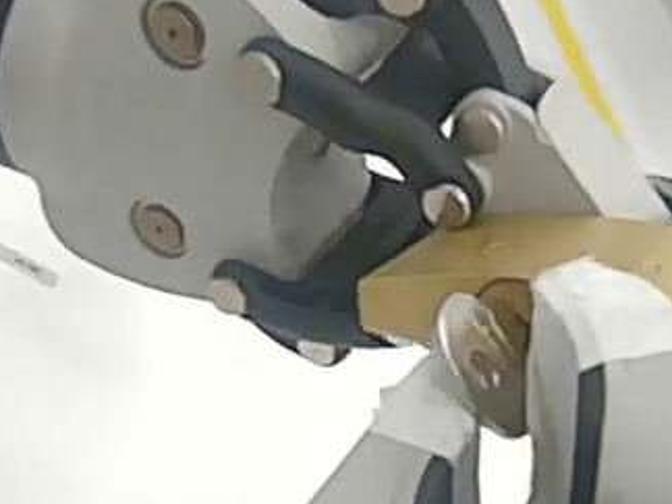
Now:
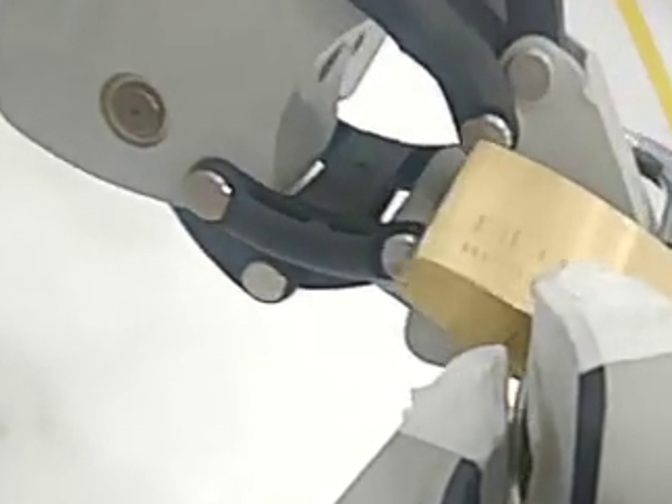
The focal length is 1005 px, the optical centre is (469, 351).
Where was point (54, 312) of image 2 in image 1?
out of view
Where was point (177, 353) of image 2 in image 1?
[84, 418]
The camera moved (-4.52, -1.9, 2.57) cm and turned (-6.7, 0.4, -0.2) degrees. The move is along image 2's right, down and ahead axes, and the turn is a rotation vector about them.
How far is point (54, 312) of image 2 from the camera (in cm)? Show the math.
Match in image 1: out of view, so can't triangulate
Depth ~ 30.8 cm
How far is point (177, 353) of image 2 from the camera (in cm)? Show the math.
Match in image 1: (84, 418)
Lens distortion: too large to triangulate
Depth ~ 33.5 cm
